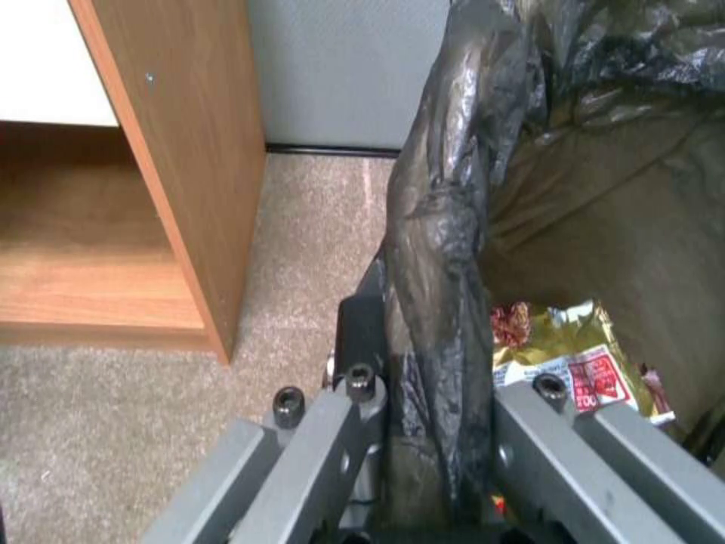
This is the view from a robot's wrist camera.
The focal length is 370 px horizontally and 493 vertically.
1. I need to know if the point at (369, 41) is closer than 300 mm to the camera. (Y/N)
N
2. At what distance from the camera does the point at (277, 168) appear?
roughly 689 mm
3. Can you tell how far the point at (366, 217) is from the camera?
roughly 645 mm
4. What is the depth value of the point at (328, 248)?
roughly 611 mm
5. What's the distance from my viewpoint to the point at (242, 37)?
roughly 523 mm
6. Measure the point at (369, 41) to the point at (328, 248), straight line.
roughly 247 mm
